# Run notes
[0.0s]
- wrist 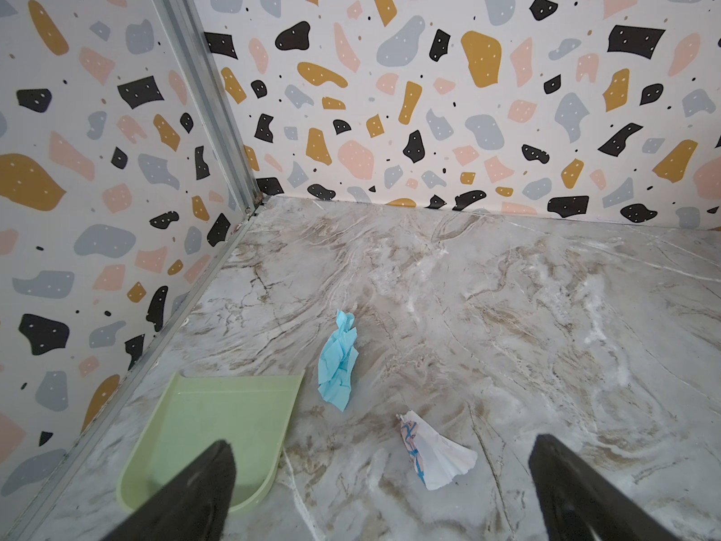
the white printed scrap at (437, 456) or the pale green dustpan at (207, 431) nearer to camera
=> the white printed scrap
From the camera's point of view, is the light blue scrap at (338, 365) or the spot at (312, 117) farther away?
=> the spot at (312, 117)
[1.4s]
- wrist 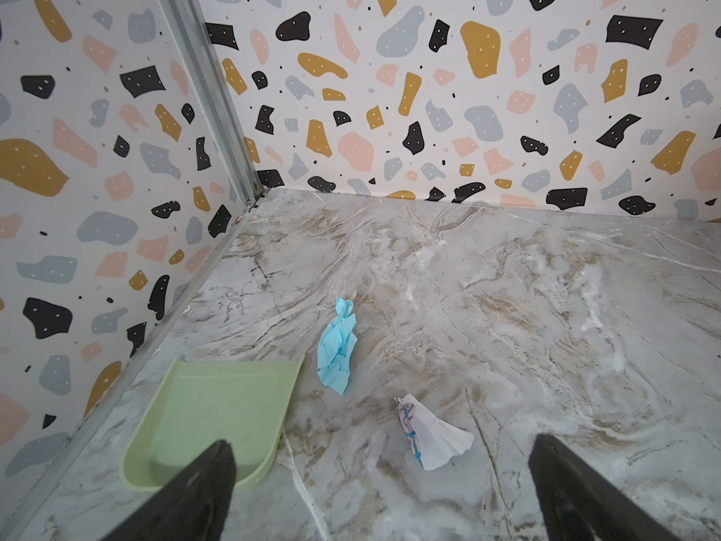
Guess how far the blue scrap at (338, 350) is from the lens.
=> 11.9 inches
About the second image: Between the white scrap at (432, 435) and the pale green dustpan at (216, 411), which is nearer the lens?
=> the white scrap
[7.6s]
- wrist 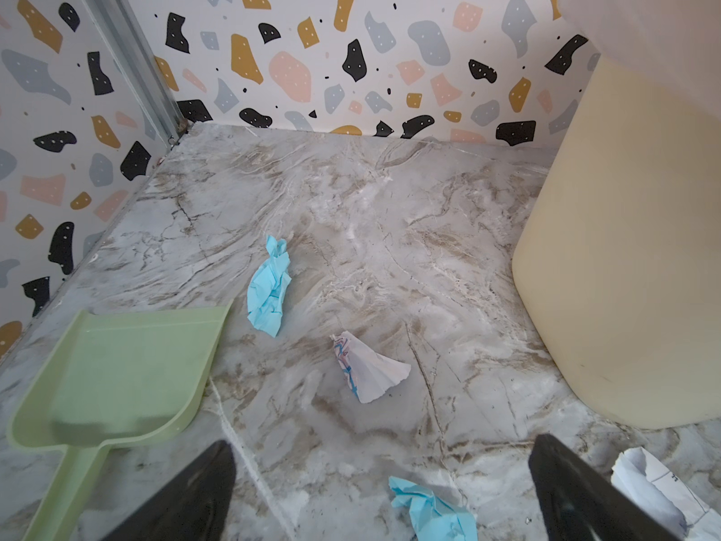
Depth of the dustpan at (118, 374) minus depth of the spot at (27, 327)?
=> -3.4 inches
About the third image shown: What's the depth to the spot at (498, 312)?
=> 10.9 inches
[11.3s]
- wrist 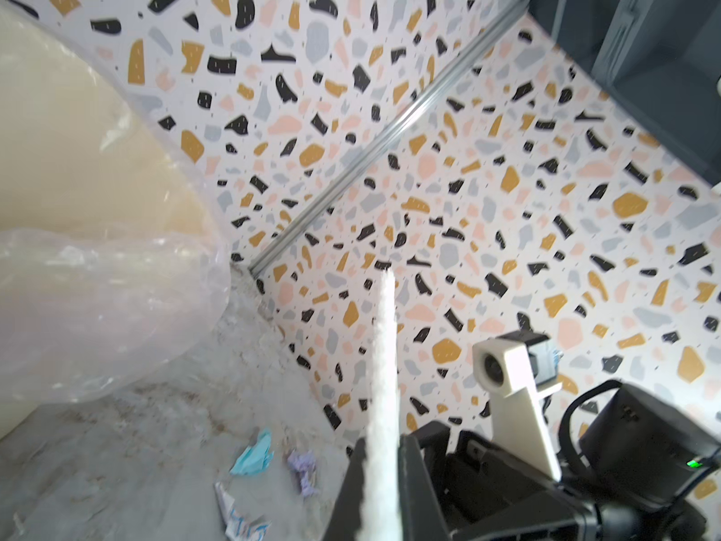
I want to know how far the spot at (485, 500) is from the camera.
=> 7.6 inches
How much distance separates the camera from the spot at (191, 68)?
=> 19.4 inches
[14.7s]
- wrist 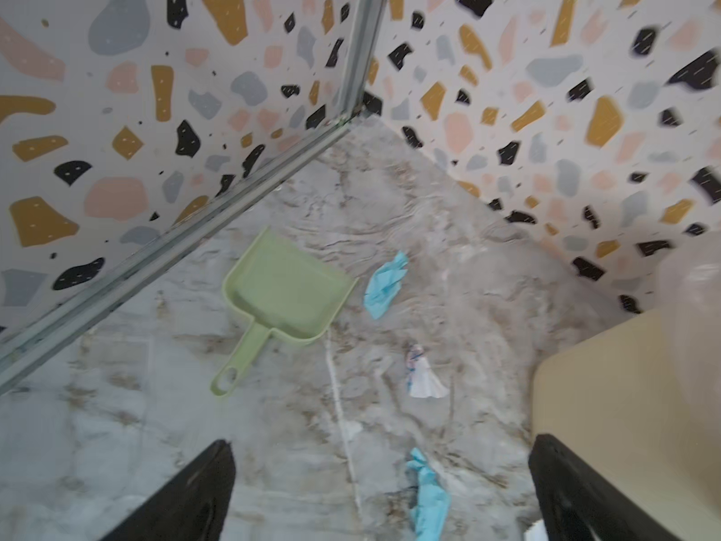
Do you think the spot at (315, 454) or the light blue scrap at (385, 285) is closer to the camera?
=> the spot at (315, 454)
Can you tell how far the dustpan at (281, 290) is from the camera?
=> 14.4 inches
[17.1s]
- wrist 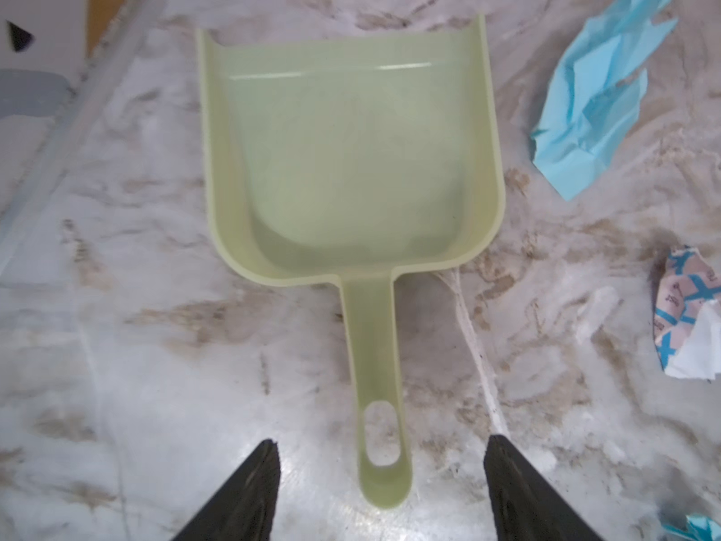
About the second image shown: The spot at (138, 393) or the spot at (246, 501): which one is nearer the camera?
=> the spot at (246, 501)
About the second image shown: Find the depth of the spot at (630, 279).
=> 13.4 inches
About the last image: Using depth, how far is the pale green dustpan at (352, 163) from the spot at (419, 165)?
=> 1.3 inches
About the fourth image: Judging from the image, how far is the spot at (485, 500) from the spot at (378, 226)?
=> 26.1 inches
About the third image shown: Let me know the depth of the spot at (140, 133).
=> 18.5 inches
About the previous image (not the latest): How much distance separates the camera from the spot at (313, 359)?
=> 13.3 inches
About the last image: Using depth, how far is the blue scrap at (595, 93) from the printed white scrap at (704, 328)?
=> 4.4 inches
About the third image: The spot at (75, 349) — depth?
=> 10.7 inches
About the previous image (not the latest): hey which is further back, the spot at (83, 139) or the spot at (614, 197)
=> the spot at (614, 197)
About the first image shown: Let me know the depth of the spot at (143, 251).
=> 15.6 inches
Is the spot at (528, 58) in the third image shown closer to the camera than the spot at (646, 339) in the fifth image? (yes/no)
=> no
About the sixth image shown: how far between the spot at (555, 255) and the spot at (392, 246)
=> 3.1 inches
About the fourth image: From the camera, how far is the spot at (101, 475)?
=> 12.7 inches
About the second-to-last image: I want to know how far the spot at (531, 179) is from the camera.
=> 19.7 inches
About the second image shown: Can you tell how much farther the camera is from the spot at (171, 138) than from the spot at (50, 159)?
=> 4.7 inches
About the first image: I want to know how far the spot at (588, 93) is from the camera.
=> 14.3 inches
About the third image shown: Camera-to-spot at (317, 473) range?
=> 8.2 inches
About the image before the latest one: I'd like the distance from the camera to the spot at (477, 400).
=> 14.3 inches
